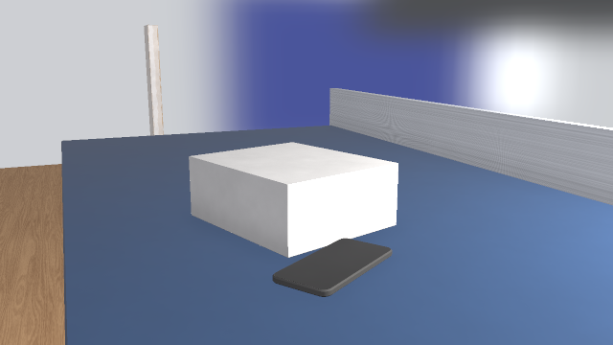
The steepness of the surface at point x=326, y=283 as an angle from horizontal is 0 deg.
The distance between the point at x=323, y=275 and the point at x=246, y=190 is 17.9 cm.
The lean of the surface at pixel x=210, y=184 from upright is 0 deg.
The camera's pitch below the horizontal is 12 deg.
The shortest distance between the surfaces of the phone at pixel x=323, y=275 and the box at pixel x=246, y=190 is 0.5 cm.
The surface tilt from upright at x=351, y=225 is 0 deg.
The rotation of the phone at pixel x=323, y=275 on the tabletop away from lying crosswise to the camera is 55 deg.
